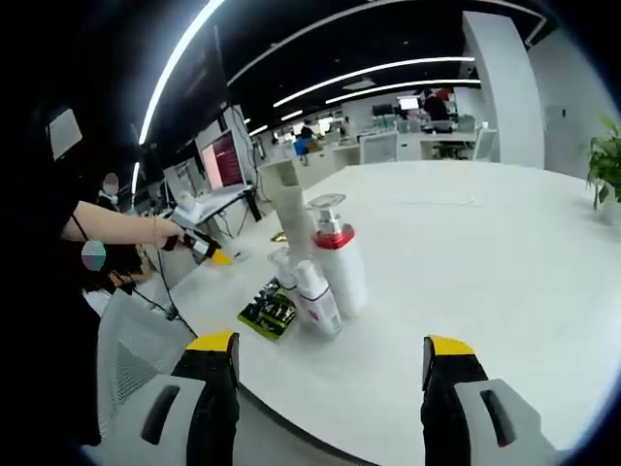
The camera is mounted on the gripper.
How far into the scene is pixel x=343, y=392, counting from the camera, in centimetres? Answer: 17.9 centimetres.
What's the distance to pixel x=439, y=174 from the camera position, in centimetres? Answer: Around 71.1 centimetres.
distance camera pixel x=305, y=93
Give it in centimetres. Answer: Roughly 452.8 centimetres.
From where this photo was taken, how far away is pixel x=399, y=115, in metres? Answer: Looks like 4.296 metres.
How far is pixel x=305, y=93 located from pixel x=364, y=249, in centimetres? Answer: ~579.0 centimetres
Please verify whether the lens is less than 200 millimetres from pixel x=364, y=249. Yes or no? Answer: no
